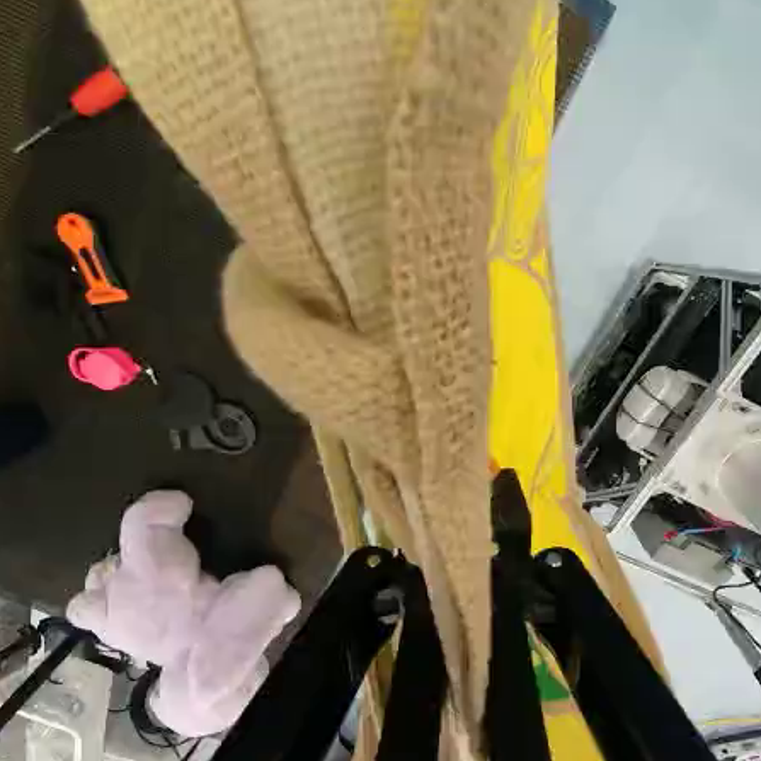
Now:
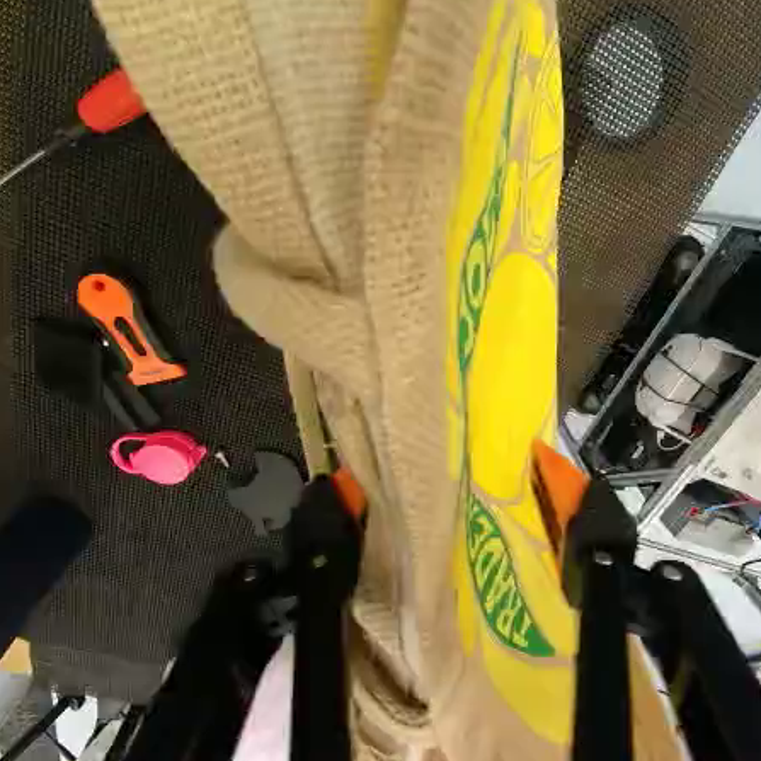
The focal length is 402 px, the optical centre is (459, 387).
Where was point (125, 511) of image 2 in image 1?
[74, 410]
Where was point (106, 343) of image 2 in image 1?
[73, 268]
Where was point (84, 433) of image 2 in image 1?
[50, 340]
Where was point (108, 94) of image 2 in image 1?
[91, 87]
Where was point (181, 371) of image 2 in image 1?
[125, 296]
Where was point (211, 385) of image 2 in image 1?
[148, 311]
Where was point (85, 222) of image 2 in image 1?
[71, 176]
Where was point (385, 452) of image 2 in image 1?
moved
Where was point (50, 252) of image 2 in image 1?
[45, 197]
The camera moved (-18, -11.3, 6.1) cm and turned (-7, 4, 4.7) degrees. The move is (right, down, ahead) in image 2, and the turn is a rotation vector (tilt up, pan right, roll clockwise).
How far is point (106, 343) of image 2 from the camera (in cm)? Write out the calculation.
In image 1: (73, 268)
Lens distortion: too large to triangulate
Depth ≈ 33.8 cm
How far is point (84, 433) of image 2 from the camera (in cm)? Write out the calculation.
In image 1: (50, 340)
Lens distortion: too large to triangulate
Depth ≈ 38.1 cm
